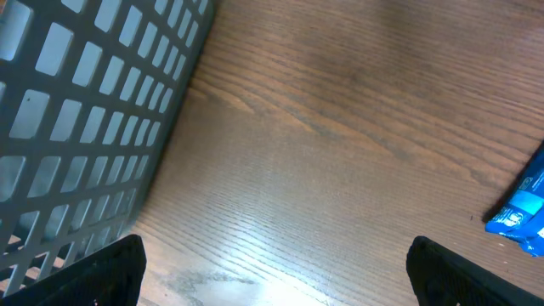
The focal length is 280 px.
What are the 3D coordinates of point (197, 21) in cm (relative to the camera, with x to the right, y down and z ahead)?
(-8.0, -13.8, 28.7)

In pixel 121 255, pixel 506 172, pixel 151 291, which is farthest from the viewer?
pixel 151 291

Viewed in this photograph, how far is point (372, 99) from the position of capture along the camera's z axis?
1.007 ft

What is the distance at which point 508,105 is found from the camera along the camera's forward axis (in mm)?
287

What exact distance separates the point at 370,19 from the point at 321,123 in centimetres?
13.1

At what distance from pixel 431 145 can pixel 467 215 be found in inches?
3.21

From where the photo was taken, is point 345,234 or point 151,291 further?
point 151,291

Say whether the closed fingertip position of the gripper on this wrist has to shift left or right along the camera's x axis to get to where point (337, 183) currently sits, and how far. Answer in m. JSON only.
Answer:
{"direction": "right", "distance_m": 0.072}

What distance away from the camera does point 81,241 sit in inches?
9.01

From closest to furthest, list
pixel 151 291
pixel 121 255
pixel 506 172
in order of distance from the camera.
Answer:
pixel 121 255, pixel 506 172, pixel 151 291

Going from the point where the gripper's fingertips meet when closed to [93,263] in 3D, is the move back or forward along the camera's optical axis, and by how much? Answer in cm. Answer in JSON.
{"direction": "back", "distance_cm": 2.1}

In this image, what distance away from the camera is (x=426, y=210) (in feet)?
0.96

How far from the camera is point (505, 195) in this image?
284mm

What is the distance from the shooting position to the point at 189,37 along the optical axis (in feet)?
0.92

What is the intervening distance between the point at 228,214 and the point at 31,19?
9.63 inches

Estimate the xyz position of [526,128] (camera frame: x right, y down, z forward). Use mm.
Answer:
(263, -26, 284)

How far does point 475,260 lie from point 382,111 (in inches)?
7.20

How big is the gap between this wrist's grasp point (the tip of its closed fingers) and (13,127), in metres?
0.14

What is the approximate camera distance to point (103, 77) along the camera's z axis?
183mm

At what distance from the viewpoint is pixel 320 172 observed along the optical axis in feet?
1.02

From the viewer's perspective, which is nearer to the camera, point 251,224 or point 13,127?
point 13,127

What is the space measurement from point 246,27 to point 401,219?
283 mm

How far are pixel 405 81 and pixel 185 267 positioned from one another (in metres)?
0.33

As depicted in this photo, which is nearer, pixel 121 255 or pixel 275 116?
pixel 121 255

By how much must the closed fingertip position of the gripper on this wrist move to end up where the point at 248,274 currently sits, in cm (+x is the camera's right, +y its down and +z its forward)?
(-2.8, 10.5, 22.1)

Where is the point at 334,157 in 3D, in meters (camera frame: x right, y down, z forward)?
(0.068, 0.004, 0.310)

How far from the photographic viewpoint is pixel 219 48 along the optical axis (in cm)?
33.4
